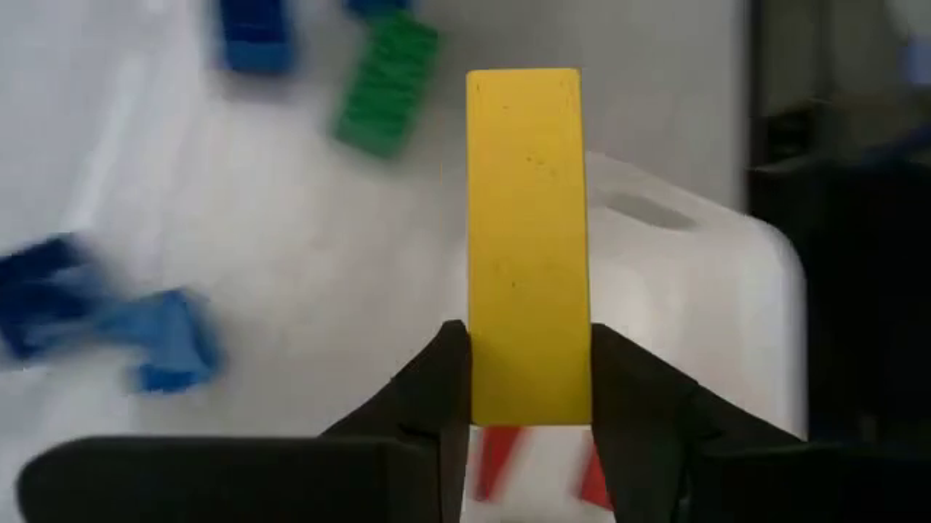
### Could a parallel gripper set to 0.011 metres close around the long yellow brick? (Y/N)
N

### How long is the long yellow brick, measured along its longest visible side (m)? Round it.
0.07 metres

